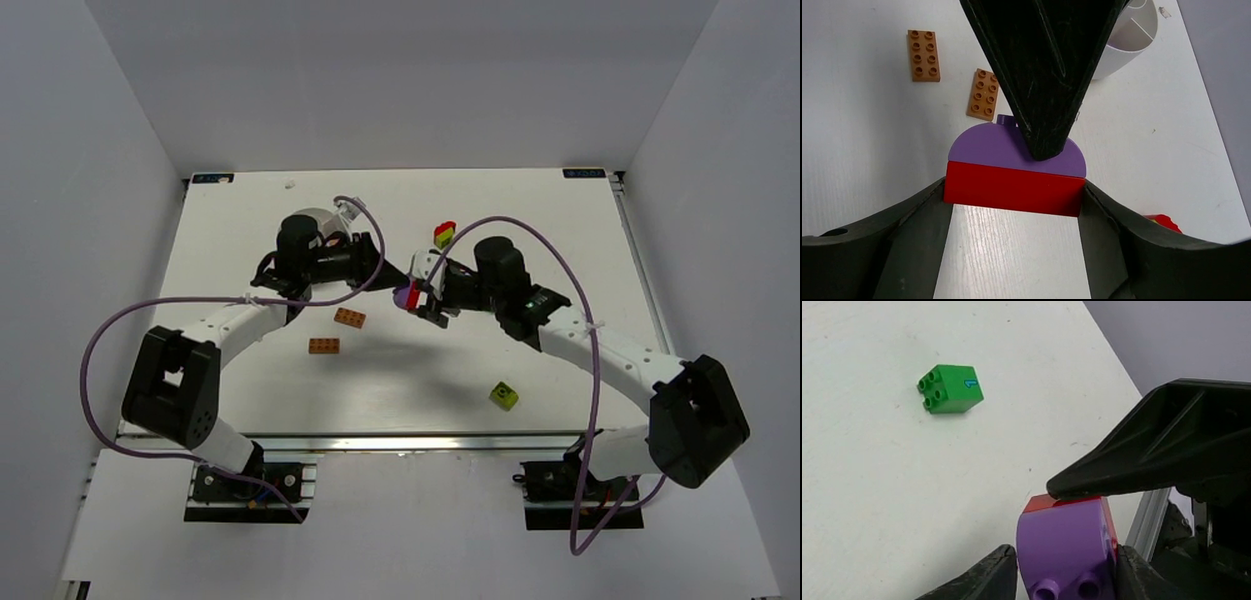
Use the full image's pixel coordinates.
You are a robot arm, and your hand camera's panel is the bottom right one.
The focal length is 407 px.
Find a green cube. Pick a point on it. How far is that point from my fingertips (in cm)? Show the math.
Where the fingertips would meet: pixel (1064, 553), depth ≈ 14.9 cm
Green cube: pixel (950, 389), depth ≈ 34.0 cm
Forward = object depth - fingertip depth = 34.0 - 14.9 = 19.1 cm
Right of the fingertips ≈ -10.3 cm
Down from the fingertips ≈ -11.7 cm
Distance = √(forward² + right² + down²) = √(19.1² + (-10.3)² + (-11.7)²) = 24.7 cm
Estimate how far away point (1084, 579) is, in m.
0.142
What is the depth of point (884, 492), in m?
0.308
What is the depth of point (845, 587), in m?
0.271
